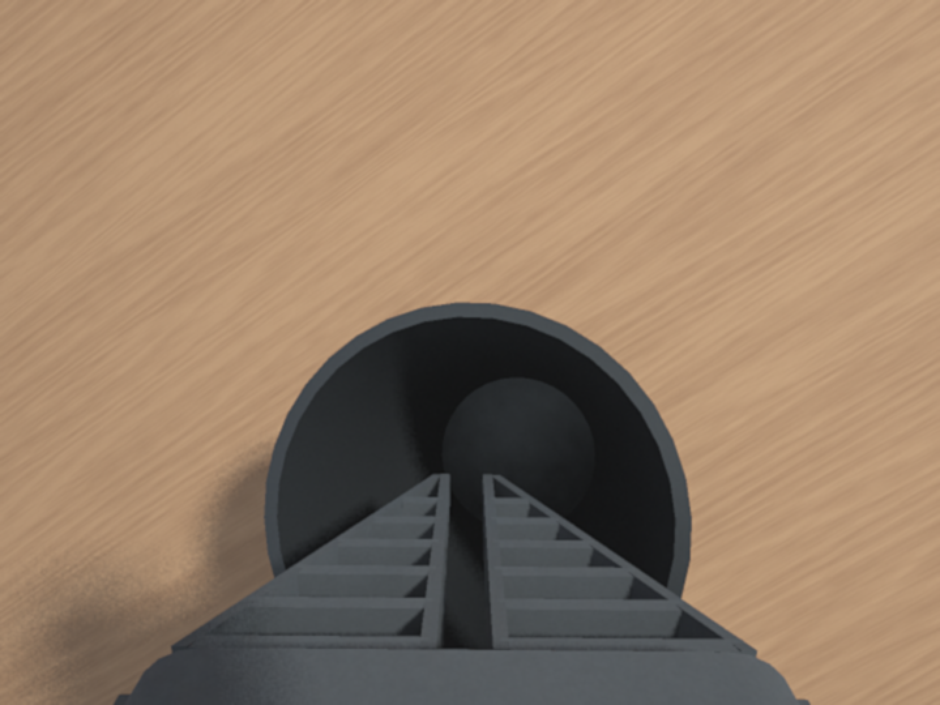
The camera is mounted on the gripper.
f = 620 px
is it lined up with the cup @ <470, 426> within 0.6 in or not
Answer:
no
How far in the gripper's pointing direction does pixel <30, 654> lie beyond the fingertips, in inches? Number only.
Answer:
3.3
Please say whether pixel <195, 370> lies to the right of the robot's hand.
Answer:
no
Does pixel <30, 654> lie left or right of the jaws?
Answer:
left
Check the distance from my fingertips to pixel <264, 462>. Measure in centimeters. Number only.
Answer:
13.8
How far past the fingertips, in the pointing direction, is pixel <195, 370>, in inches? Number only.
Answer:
4.6
